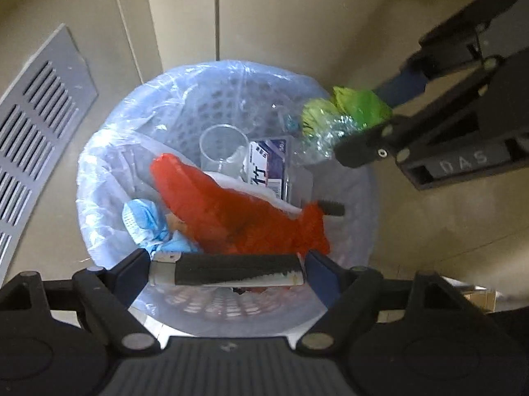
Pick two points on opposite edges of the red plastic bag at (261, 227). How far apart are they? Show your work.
Physical span ≈ 14.8 cm
Opposite edges: (160, 193), (329, 251)
Apparent span = √((329 - 160)² + (251 - 193)²) = 179 px
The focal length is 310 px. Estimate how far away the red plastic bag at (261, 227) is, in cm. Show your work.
Depth = focal length · physical span / apparent span = 310 · 14.8 / 179 = 25.6 cm
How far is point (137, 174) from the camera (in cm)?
27.2
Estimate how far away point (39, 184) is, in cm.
19.9
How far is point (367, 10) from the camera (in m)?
0.191
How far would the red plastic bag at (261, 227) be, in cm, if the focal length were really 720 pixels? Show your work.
Depth = focal length · physical span / apparent span = 720 · 14.8 / 179 = 59.5 cm
